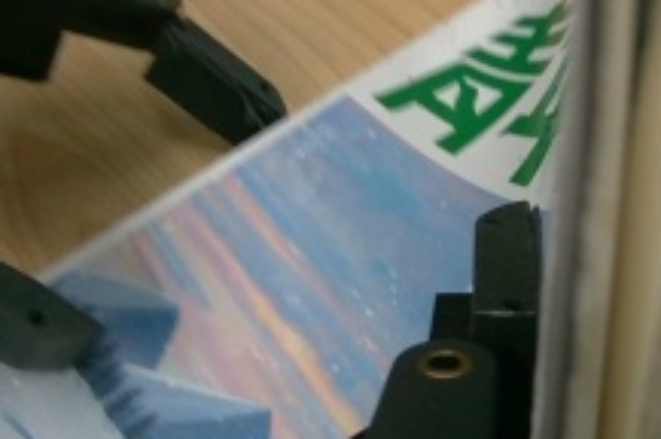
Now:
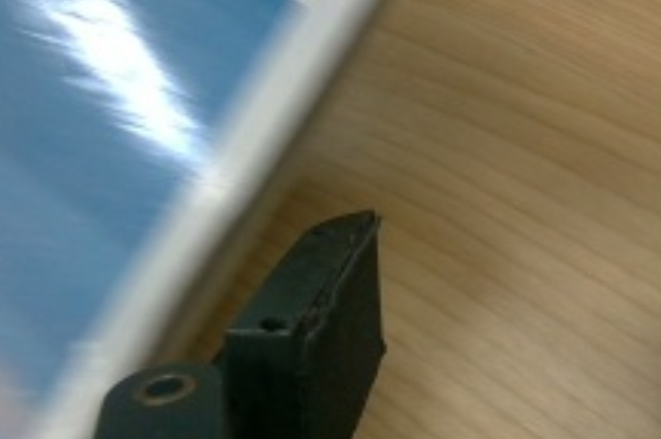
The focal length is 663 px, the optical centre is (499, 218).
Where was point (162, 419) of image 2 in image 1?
on the gripper
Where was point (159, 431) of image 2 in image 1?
on the gripper
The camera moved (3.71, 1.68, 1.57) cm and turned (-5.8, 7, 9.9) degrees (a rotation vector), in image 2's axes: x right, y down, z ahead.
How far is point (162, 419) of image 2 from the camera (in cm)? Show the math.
Same point in image 1: it moves with the camera, so can't triangulate
Depth by eye: about 6.0 cm
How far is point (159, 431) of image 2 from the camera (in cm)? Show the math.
Same point in image 1: it moves with the camera, so can't triangulate
Depth by eye: about 5.8 cm
